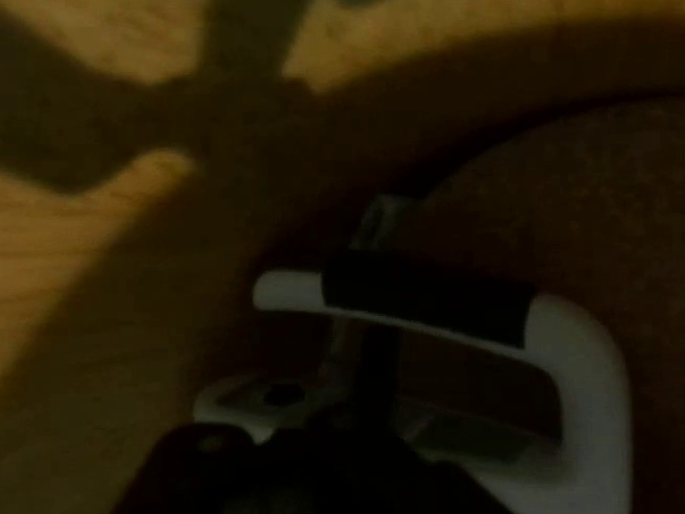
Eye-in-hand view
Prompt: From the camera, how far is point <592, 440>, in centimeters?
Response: 14.9 cm

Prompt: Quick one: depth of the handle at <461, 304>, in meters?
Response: 0.160 m

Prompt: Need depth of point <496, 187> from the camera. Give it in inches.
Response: 6.5 in

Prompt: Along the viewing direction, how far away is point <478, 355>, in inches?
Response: 6.8 in

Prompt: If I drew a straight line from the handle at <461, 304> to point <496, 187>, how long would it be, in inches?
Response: 1.1 in

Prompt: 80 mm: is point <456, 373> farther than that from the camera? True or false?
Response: true

